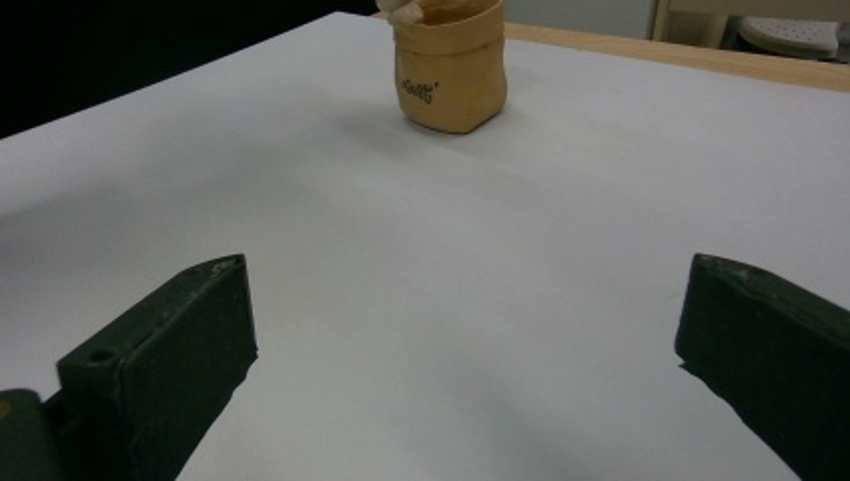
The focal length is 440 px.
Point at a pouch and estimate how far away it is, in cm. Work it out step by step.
Location: (452, 69)
Opposite edges: (395, 71), (501, 65)
Apparent span = √((501 - 395)² + (71 - 65)²) = 106 px
True span ≈ 7.5 cm
Depth = focal length × true span / apparent span = 440 × 7.5 / 106 = 31.1 cm
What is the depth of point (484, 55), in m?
0.286
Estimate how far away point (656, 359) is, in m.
0.163
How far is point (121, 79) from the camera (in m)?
0.624
